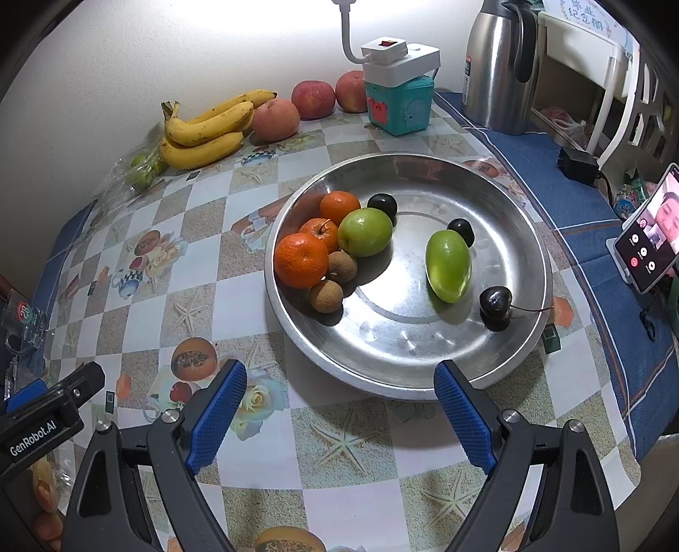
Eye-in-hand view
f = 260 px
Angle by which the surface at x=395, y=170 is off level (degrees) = 53
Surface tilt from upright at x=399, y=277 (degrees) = 89
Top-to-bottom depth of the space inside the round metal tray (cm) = 3.2
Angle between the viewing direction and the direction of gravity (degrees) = 32
